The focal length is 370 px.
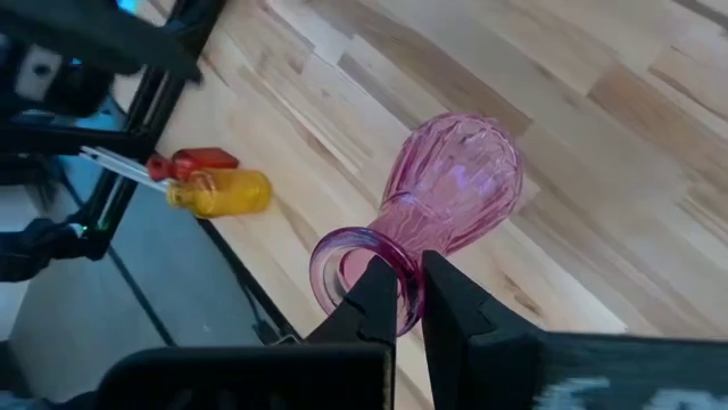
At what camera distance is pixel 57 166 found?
8.264ft

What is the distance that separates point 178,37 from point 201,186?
0.255 meters

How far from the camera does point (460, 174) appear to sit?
0.473ft

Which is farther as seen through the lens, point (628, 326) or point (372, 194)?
point (372, 194)

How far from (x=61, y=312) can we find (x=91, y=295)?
0.444 m

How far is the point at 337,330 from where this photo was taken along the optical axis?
0.204 feet

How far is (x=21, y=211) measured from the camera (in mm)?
2651

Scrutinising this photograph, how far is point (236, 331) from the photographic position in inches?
69.41

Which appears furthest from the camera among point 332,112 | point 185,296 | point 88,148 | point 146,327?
point 146,327

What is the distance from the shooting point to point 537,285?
0.373 m

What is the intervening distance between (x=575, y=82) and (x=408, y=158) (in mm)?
284

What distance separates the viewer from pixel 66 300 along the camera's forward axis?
8.303 ft

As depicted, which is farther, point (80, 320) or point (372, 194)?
point (80, 320)

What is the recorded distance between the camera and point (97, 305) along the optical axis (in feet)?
7.721

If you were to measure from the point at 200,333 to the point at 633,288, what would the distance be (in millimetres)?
2003

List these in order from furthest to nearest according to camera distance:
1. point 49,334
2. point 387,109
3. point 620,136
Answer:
point 49,334 > point 387,109 > point 620,136

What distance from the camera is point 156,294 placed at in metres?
2.045

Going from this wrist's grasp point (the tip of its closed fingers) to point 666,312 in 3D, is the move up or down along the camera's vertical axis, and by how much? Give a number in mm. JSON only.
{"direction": "down", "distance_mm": 77}

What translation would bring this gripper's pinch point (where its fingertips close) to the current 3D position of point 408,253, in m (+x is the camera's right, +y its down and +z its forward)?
(0.001, -0.004, 0.003)

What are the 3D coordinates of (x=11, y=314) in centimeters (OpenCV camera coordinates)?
(-278.5, 84.2, 282.3)

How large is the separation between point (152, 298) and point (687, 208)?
2.370 meters

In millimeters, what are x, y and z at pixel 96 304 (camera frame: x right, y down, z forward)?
(-1789, 639, 2361)

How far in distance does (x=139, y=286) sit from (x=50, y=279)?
1.096 metres

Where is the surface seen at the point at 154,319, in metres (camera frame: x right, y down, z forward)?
(-1.237, 0.643, 2.071)

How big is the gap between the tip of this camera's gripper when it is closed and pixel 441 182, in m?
0.044

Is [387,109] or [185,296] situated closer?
[387,109]

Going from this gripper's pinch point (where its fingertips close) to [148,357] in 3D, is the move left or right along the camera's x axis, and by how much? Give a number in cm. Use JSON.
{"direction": "left", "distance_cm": 3.2}
